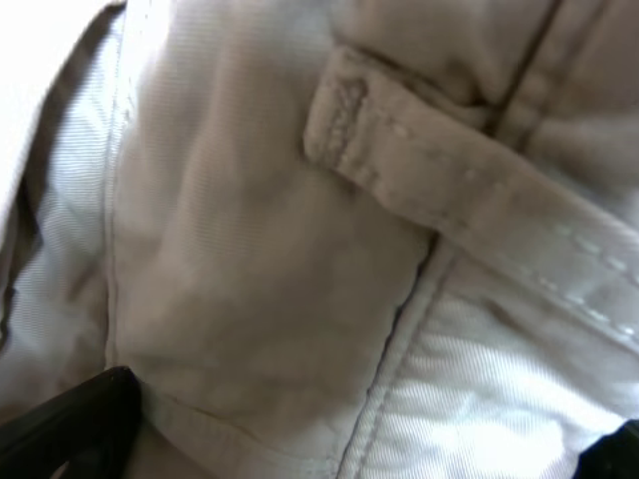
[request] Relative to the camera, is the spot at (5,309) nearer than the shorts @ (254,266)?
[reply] No.
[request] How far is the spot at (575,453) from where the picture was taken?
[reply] 2.8 inches.
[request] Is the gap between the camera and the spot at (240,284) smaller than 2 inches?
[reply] No.
